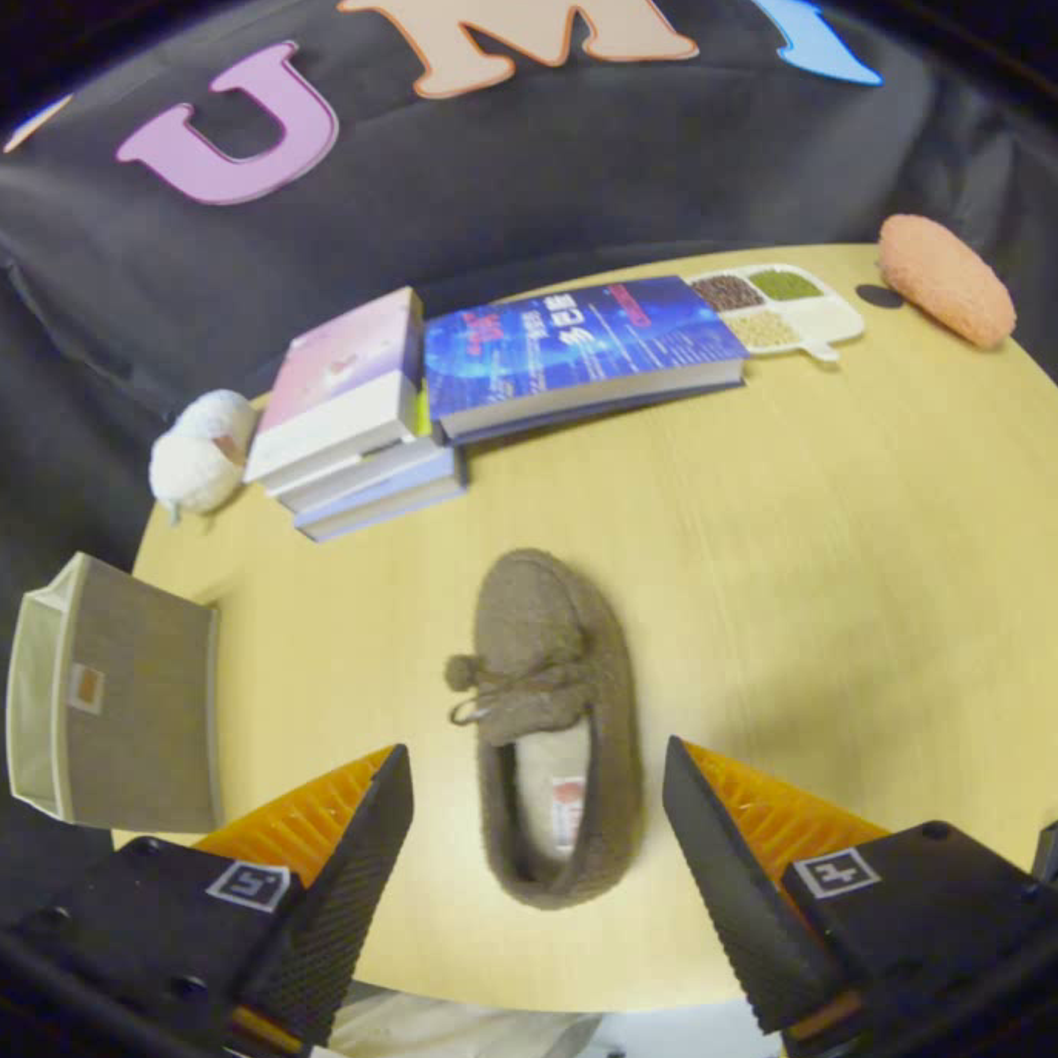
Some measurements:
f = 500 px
Does the left side of the frame lie nearer to the small tray near (784,311) than the right side does? no
If you set aside whichever of the fuzzy grey-brown shoe and the blue-covered book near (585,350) is farther from the camera, is the blue-covered book what remains? no
